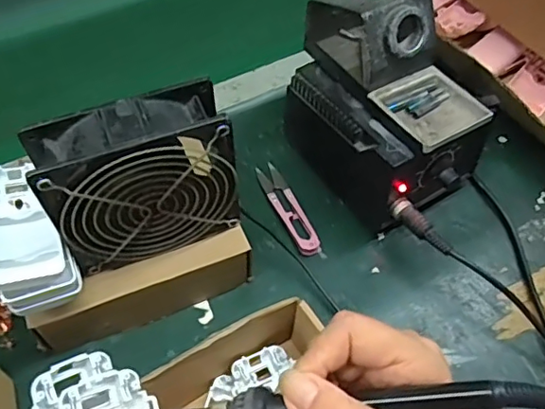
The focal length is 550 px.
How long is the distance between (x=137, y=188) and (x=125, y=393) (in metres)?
0.12

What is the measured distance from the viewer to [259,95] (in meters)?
0.57

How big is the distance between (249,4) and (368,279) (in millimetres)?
456

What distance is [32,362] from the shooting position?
0.40m

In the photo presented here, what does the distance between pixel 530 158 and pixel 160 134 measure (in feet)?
1.28

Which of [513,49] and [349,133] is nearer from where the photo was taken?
[349,133]

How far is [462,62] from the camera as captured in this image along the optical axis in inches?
22.09

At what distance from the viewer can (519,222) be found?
49.0 cm

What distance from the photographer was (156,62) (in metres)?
0.76

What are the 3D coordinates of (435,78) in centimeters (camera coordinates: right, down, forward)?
(13.4, -10.3, 44.8)

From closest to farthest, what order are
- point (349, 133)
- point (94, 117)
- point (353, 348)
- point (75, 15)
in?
point (353, 348), point (94, 117), point (349, 133), point (75, 15)

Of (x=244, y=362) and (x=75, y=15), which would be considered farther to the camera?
(x=75, y=15)

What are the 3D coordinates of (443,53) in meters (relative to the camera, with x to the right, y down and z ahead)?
(0.181, -0.160, 0.579)

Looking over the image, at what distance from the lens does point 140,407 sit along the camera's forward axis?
0.29 metres

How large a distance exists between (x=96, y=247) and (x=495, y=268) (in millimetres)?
327

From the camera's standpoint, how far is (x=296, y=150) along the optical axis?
527 millimetres

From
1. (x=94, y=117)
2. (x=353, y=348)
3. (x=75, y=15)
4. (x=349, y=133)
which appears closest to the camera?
(x=353, y=348)

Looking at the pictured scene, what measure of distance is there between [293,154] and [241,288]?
0.15 m

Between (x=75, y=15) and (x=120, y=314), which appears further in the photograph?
(x=75, y=15)

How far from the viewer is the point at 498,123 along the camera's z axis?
1.821ft

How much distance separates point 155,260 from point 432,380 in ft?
0.76

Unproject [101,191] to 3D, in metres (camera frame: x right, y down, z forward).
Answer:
(-0.102, -0.008, 0.327)

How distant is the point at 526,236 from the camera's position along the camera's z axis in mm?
486
